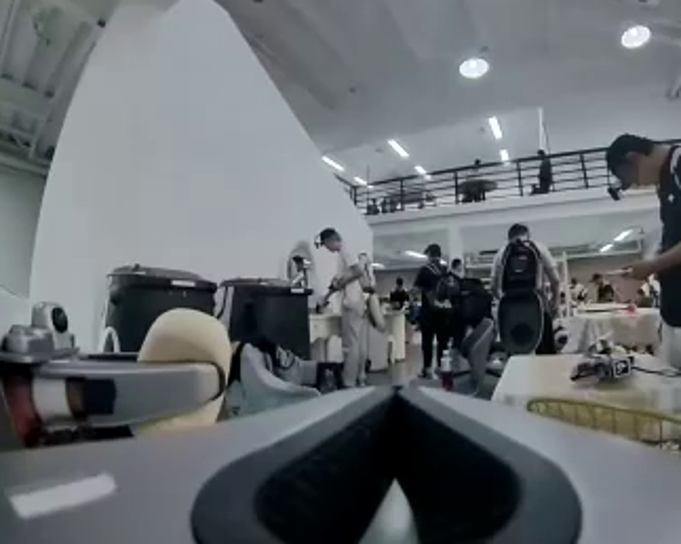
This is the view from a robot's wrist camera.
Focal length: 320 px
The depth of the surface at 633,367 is 77.3cm.
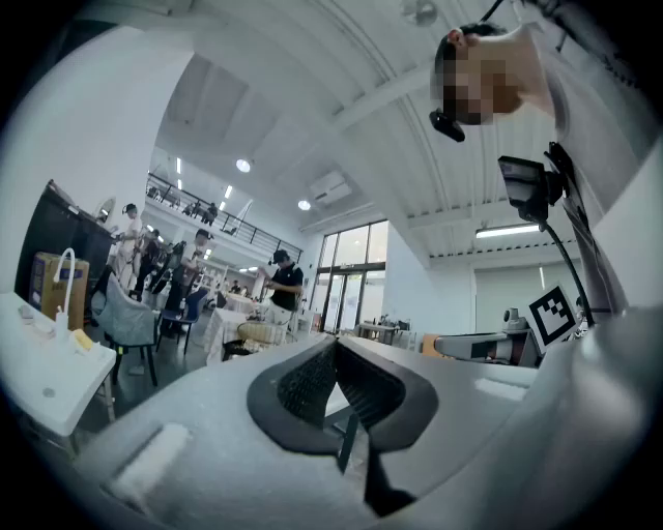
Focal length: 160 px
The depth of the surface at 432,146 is 122.6cm.
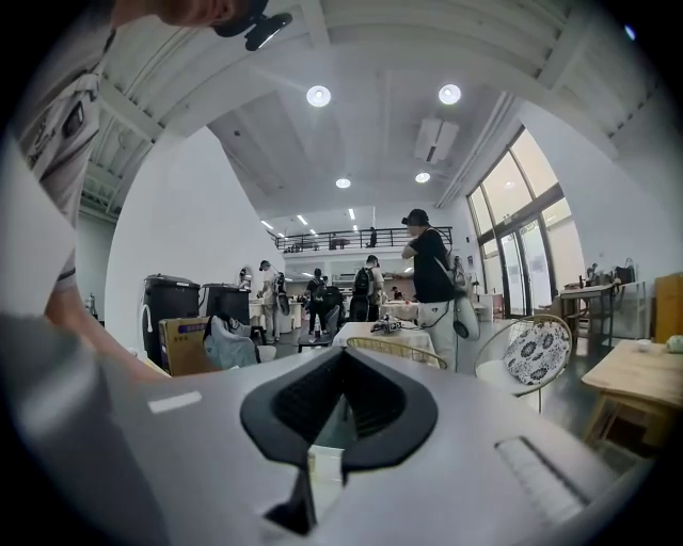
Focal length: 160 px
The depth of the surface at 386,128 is 382.7cm.
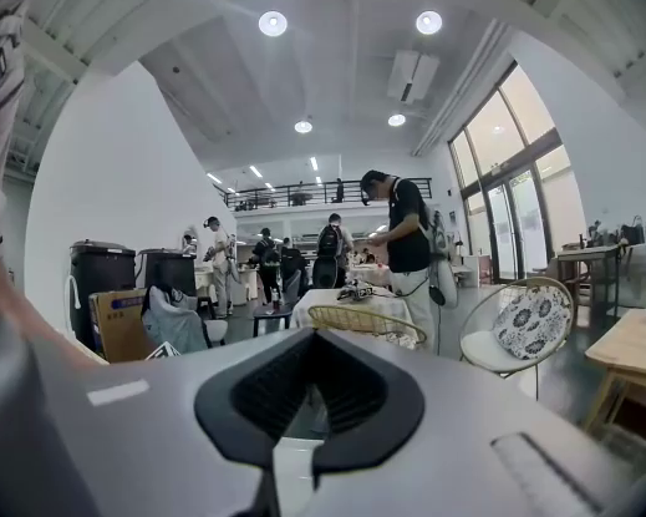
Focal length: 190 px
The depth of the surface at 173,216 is 245.3cm.
